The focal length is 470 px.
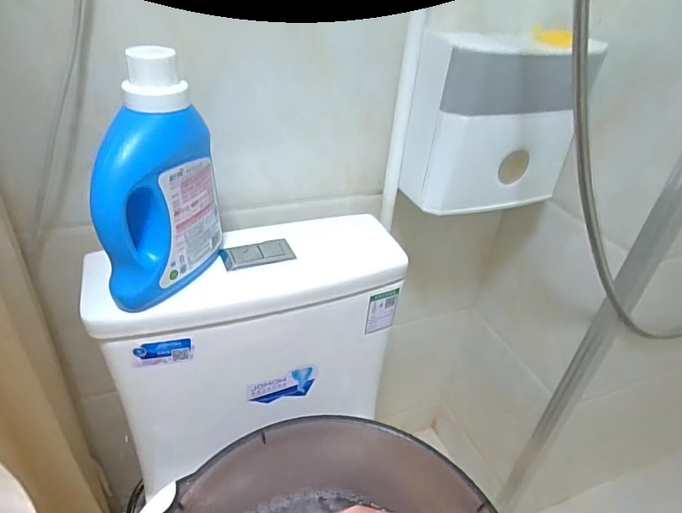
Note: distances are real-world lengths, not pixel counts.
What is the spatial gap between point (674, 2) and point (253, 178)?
1.874 ft

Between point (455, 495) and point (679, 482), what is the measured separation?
3.679ft

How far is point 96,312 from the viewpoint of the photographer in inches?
18.45

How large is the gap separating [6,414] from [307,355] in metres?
0.380

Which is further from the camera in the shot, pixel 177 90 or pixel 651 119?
pixel 651 119

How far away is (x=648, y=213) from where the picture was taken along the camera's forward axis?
2.091 ft

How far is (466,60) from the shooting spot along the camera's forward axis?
531 millimetres

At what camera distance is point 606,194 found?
689mm

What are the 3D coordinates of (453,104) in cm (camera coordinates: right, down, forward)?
(13.4, -18.0, 56.1)

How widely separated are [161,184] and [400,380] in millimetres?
881

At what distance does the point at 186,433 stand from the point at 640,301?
69.6 cm

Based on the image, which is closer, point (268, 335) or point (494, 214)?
point (268, 335)

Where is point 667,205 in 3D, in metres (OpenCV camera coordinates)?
(0.429, -0.068, 0.619)

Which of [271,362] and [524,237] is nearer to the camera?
[271,362]

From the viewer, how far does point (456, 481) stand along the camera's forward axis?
1.717ft

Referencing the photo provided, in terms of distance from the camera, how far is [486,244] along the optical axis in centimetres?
94.6

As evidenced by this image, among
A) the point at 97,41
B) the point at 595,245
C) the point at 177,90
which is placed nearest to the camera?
the point at 177,90

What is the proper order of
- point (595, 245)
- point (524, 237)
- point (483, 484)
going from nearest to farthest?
1. point (595, 245)
2. point (524, 237)
3. point (483, 484)

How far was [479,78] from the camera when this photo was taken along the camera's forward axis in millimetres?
541

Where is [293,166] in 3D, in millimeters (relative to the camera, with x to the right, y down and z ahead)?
(-65, -125, 653)

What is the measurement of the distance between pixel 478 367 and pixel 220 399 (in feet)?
1.883

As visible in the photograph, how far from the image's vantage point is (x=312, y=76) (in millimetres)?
599

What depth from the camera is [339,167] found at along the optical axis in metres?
0.685
